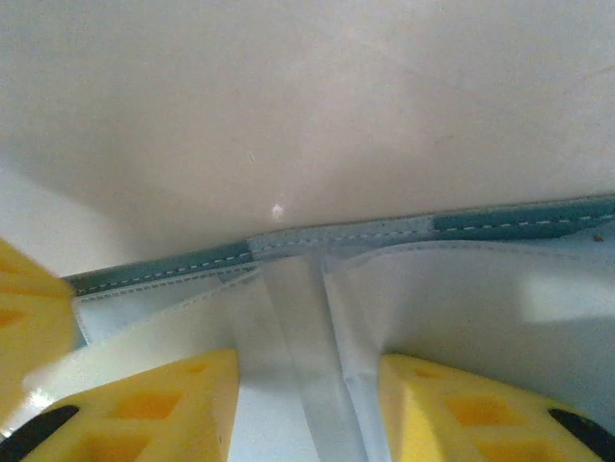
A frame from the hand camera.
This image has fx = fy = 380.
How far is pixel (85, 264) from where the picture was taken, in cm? I'd say 12.2cm.
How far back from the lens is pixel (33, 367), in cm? Maybe 7.2cm.
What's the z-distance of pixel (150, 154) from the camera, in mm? Its depth is about 95mm.
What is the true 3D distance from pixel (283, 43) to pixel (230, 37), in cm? My estimate is 1.2cm.
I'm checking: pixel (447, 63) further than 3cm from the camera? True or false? true
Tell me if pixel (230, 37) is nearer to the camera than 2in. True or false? false
